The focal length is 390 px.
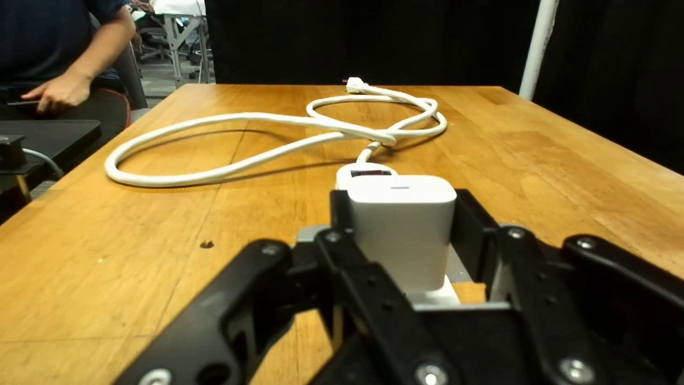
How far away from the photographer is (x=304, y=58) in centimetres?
81.5

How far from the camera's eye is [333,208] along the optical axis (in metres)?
0.15

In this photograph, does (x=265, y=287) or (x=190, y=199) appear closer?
(x=265, y=287)

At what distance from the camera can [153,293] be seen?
9.10 inches

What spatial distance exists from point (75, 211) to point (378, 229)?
279mm

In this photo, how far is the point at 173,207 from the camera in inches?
12.65

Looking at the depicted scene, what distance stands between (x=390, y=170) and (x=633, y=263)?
0.22m

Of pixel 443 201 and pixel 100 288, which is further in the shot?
pixel 100 288

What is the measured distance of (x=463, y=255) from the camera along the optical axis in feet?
0.52

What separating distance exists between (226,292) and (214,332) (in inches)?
0.54

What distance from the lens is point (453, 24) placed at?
31.13 inches

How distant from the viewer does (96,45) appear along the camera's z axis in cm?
120.0

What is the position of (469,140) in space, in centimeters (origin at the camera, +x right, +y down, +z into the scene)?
(15.6, -6.7, 48.3)

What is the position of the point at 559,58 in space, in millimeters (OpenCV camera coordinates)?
(411, -259, 746)

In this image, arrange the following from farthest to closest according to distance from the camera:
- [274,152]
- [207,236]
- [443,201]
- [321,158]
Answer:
1. [321,158]
2. [274,152]
3. [207,236]
4. [443,201]

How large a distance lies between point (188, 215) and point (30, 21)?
120.7cm

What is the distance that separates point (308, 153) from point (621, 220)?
0.956 ft

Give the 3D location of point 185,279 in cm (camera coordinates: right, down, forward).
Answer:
(-9.7, 5.3, 24.2)

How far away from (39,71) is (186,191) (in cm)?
116.5

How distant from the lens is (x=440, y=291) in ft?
0.56

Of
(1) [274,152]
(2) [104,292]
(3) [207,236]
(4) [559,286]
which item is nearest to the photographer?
(4) [559,286]

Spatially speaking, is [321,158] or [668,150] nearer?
[321,158]

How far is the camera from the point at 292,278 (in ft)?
0.38
